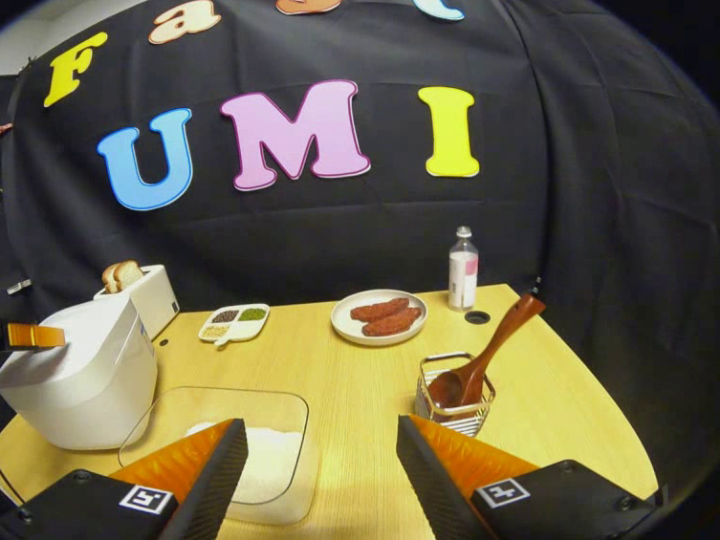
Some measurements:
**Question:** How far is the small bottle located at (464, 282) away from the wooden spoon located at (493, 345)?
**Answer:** about 33.6 centimetres

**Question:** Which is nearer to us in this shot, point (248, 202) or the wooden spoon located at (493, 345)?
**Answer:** the wooden spoon located at (493, 345)

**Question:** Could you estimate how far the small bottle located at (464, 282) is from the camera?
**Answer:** about 64.0 centimetres

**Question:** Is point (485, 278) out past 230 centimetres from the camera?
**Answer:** no

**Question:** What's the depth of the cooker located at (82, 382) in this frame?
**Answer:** about 23.5 centimetres

